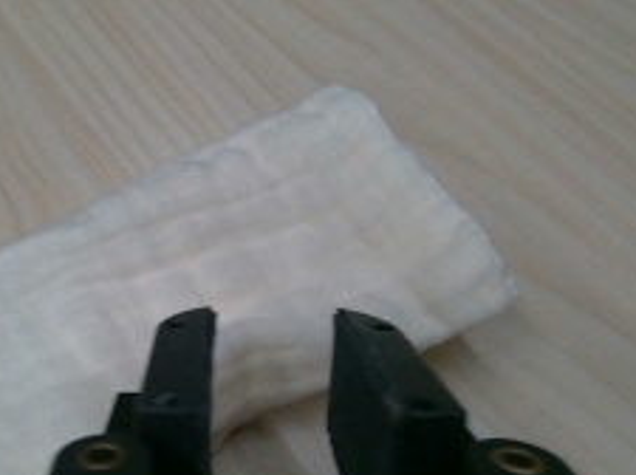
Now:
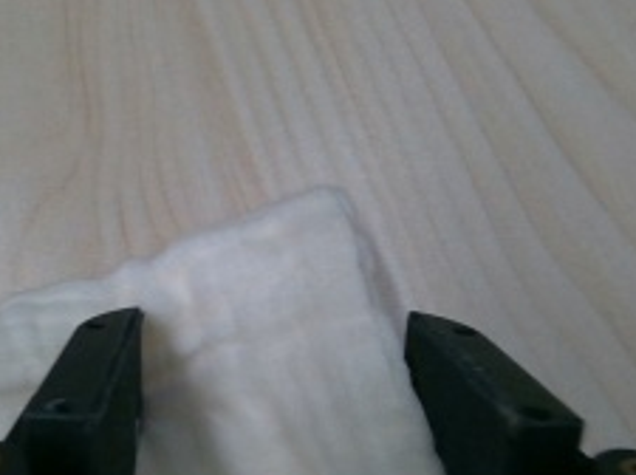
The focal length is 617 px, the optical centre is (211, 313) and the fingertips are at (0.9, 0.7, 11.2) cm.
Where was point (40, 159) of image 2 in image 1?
out of view
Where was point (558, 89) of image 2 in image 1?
[288, 27]
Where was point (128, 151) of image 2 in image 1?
out of view
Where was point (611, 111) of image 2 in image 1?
[327, 32]
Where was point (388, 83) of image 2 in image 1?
[171, 51]
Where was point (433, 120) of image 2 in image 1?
[210, 67]
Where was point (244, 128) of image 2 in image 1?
[76, 105]
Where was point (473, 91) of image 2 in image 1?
[231, 43]
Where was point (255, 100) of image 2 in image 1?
[79, 85]
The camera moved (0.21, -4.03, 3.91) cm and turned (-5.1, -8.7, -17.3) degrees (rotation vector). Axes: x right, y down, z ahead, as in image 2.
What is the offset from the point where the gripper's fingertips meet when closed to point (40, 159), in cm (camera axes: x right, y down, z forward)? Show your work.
In image 1: out of view, so can't triangulate
Depth ≈ 13.3 cm
Right of the camera = (x − centre x) × depth / focal length = (40 − 211) × 13.3 / 617 = -3.7 cm
Down from the camera = (y − centre y) × depth / focal length = (159 − 313) × 13.3 / 617 = -3.3 cm
Offset = (right, down, depth) − fingertips = (-3.7, -3.3, 13.3) − (0.9, 0.7, 11.2) = (-4.6, -4.0, 2.1) cm
If I closed now, would that point be between the fingertips? no
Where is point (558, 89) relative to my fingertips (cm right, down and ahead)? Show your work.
In image 1: (288, 27)
Lens distortion: small
Corrected for the turn = (288, 27) rotated by (5.1, 8.7, 17.3) degrees = (490, -2)
Disparity in y = -2 − 89 = -91 px
Pixels from centre = -2 − 313 = -315 px
Depth = (focal length × move down − pixels from centre × move ahead) / disparity = (617 × (-4.03) − (-315) × 3.91) / (-91) = (-2486.51 − (-1231.65)) / (-91) = -1254.86 / (-91) = 13.8 cm
Right of the camera = (x − centre x) × depth / focal length = (558 − 211) × 13.8 / 617 = 7.8 cm
Down from the camera = (y − centre y) × depth / focal length = (89 − 313) × 13.8 / 617 = -5.0 cm
Offset = (right, down, depth) − fingertips = (7.8, -5.0, 13.8) − (0.9, 0.7, 11.2) = (6.9, -5.7, 2.6) cm
If I closed now, would that point be between the fingertips? no
